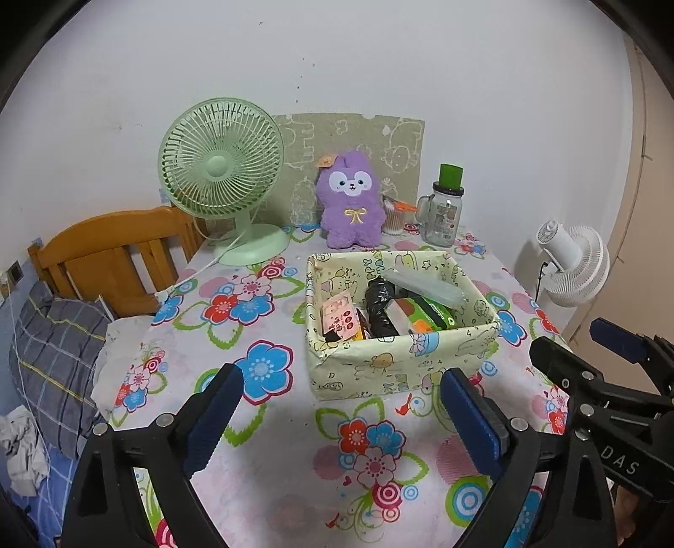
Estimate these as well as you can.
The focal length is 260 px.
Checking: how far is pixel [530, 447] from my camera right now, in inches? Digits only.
2.0

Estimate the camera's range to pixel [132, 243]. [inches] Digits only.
22.4

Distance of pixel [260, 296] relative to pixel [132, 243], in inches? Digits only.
20.7

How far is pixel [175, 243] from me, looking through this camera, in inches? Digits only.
24.2

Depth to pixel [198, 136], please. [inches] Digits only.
11.8

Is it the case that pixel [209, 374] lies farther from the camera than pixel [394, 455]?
Yes

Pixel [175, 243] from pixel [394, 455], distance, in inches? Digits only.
28.4

